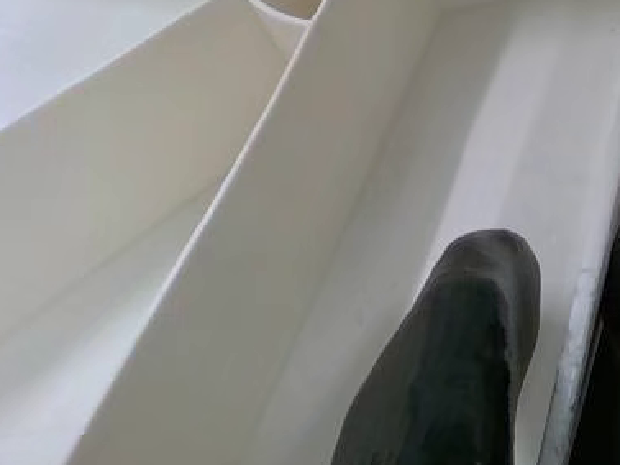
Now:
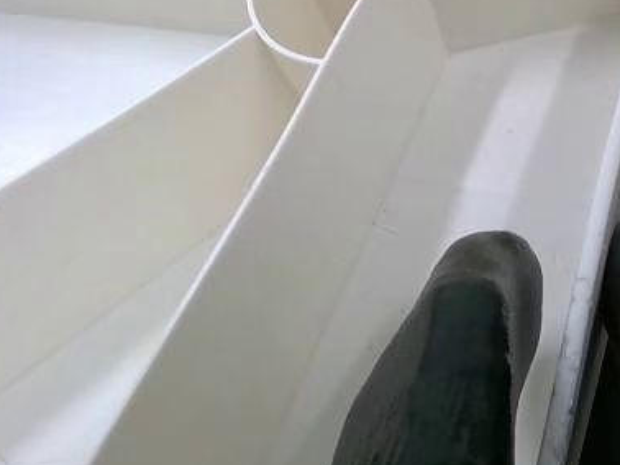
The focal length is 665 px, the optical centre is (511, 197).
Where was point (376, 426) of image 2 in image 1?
on the gripper
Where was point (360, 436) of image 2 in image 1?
on the gripper
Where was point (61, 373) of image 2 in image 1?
out of view
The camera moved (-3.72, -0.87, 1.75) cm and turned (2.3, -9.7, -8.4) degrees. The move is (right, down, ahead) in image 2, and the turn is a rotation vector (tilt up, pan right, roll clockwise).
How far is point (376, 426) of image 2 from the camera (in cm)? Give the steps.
In image 1: it moves with the camera, so can't triangulate
Depth by eye ≈ 6.1 cm
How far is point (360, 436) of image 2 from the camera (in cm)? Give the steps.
In image 1: it moves with the camera, so can't triangulate
Depth by eye ≈ 6.2 cm
